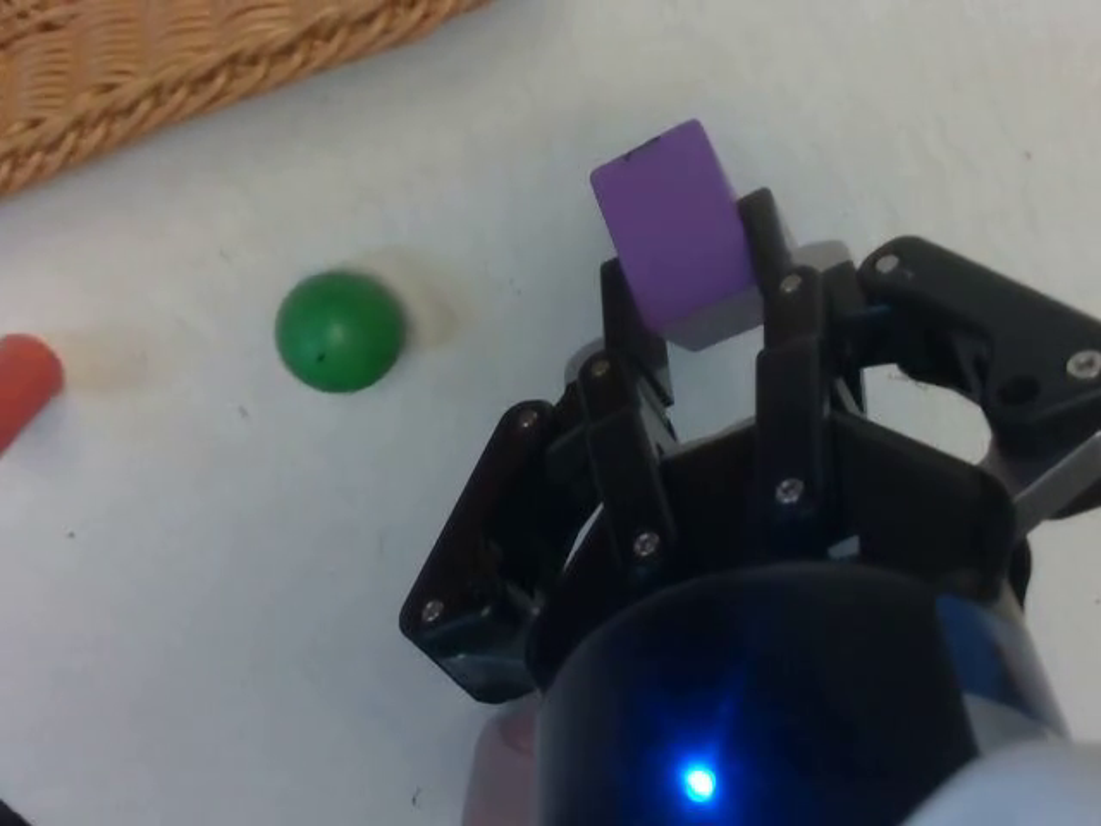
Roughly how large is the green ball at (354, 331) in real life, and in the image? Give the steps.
Physical size ≈ 4.4 cm
Endpoints: (276, 331), (405, 331)
Size in the image = 405 - 276 = 129 px
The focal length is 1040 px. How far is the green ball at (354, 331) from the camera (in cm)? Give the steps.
Distance = focal length · physical size / size in the image = 1040 · 4.4 / 129 = 35.5 cm
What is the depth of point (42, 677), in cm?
52.6
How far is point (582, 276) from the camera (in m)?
0.374
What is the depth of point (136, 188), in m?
0.370
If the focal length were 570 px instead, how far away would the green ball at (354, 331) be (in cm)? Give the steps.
Distance = focal length · physical size / size in the image = 570 · 4.4 / 129 = 19.4 cm
